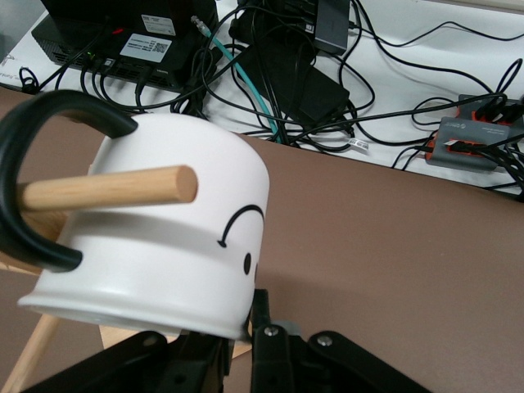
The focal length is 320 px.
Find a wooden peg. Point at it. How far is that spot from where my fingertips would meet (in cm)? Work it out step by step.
Where the fingertips would meet: at (244, 319), depth ≈ 16.4 cm
Wooden peg: at (107, 190), depth ≈ 8.4 cm
Ahead = object depth - fingertip depth = 8.4 - 16.4 = -8.0 cm
Right of the fingertips ≈ -3.1 cm
Down from the fingertips ≈ -6.5 cm
Straight-line distance = sqrt(ahead^2 + right^2 + down^2) = sqrt((-8.0)^2 + (-3.1)^2 + (-6.5)^2) = 10.8 cm
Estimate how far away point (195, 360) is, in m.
0.095
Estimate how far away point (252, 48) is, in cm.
50.9
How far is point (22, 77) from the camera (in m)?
0.551
